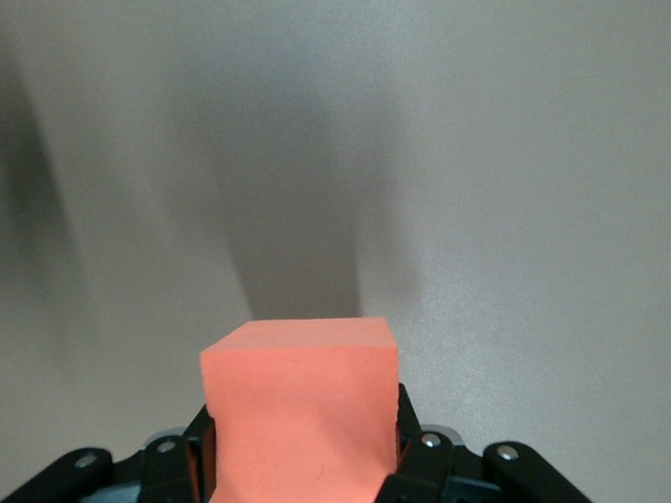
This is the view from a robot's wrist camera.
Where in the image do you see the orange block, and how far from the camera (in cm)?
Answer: [301, 405], 12 centimetres
